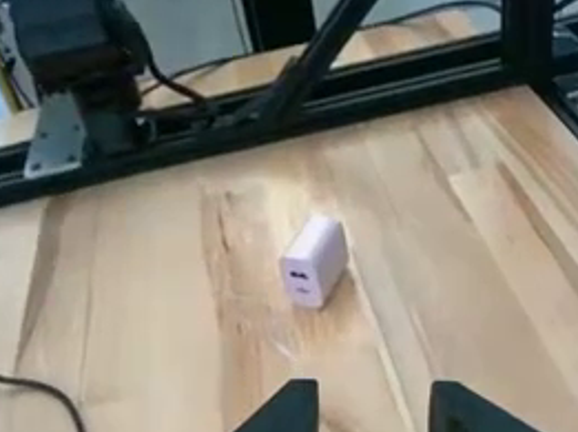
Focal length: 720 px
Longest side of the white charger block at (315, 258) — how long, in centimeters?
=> 6.1 cm
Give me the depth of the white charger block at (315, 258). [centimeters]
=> 45.8 cm
